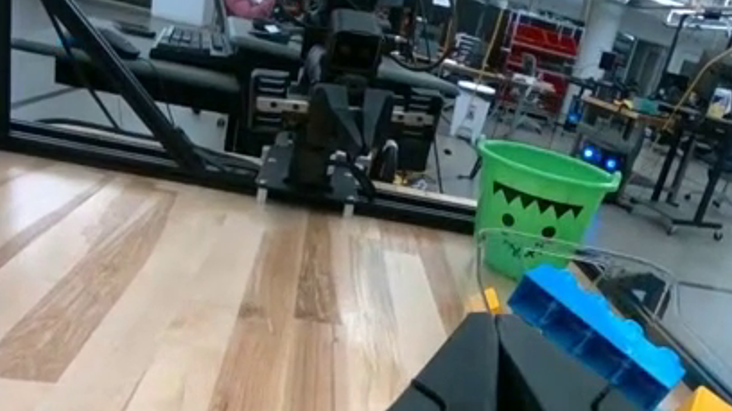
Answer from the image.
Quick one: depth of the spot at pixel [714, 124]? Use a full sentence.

The estimated depth of the spot at pixel [714, 124] from the camera is 186.5 inches.

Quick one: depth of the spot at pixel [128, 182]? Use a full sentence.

The estimated depth of the spot at pixel [128, 182] from the camera is 28.1 inches.

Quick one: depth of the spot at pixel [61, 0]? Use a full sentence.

The estimated depth of the spot at pixel [61, 0] from the camera is 26.1 inches.

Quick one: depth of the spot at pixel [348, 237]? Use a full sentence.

The estimated depth of the spot at pixel [348, 237] from the camera is 27.1 inches.

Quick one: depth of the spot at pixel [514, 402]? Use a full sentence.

The estimated depth of the spot at pixel [514, 402] from the camera is 3.2 inches.

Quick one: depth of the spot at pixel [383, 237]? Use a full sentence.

The estimated depth of the spot at pixel [383, 237] from the camera is 27.9 inches.

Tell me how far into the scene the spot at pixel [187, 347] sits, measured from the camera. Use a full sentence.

Along the camera's viewing axis, the spot at pixel [187, 347] is 16.6 inches out.

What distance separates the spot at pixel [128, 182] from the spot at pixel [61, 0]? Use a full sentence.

The spot at pixel [128, 182] and the spot at pixel [61, 0] are 7.8 inches apart.

